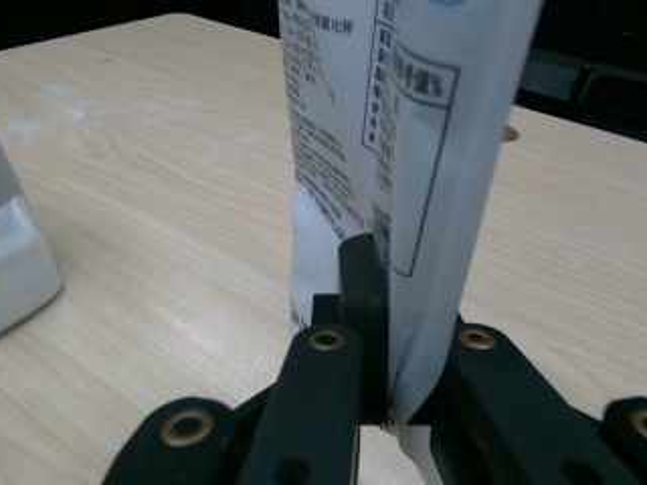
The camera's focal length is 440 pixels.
depth to the surface at (577, 112) = 105.5cm
camera depth of the surface at (130, 318) = 24.6cm
sensor-to-surface at (633, 85) distance = 120.3cm
farther item, the surface at (118, 237) vs the surface at (146, 332) = the surface at (118, 237)
closest between the surface at (284, 318) and the surface at (47, 415) = the surface at (47, 415)
the surface at (577, 112) distance from the surface at (118, 237) = 112.2cm
the surface at (146, 332)–the surface at (47, 415) distance = 5.6cm
